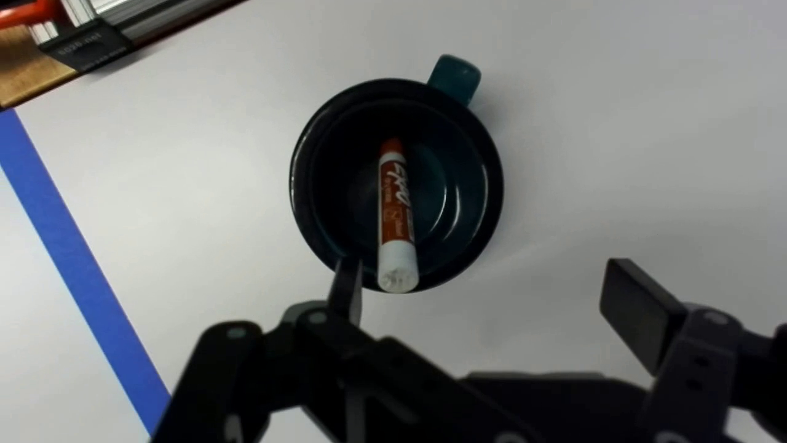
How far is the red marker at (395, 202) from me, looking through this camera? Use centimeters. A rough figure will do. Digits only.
21
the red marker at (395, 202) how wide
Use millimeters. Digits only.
15
